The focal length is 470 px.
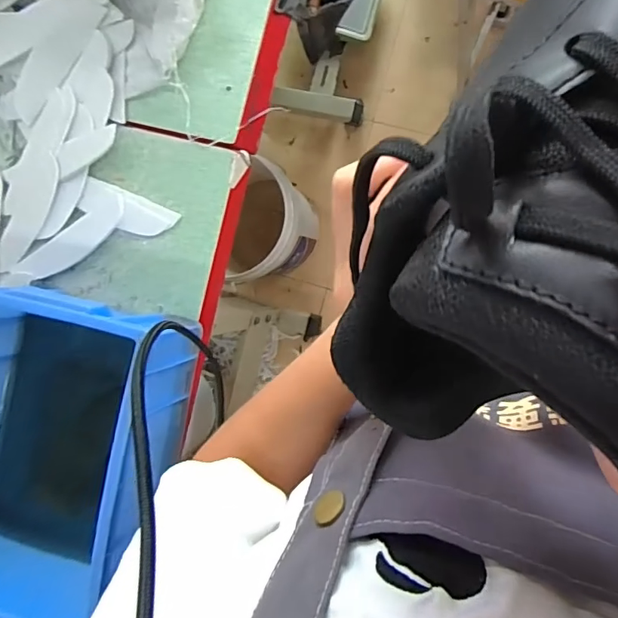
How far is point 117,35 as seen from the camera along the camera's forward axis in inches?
24.23

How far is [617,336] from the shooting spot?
6.7 cm

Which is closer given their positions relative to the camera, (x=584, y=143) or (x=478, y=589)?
(x=584, y=143)

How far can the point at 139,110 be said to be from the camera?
621 millimetres

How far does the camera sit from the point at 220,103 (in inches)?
23.40

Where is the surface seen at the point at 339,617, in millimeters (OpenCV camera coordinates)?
(14, 110, 180)

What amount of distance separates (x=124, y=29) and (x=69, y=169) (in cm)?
19.3

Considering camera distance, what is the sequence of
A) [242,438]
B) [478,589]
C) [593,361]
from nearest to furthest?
[593,361]
[478,589]
[242,438]

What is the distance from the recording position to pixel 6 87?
25.73 inches

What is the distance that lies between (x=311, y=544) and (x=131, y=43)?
0.65 metres

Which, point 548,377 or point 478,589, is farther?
point 478,589

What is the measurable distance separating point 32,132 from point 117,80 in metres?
0.13

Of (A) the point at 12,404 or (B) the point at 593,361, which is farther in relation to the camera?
(A) the point at 12,404

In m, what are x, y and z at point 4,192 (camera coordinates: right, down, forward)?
(-0.391, -0.159, 0.674)

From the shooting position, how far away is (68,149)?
632 millimetres

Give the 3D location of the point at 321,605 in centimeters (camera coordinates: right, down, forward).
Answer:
(0.7, 10.7, 18.3)

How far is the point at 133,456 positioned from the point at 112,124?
1.326 feet

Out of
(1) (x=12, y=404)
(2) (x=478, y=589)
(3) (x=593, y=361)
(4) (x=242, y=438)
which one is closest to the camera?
(3) (x=593, y=361)

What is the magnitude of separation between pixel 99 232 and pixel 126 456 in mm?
286

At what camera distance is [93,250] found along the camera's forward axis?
2.138 feet

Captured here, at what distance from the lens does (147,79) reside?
24.62 inches

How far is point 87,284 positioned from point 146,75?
0.28 m

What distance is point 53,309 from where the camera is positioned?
0.54 metres
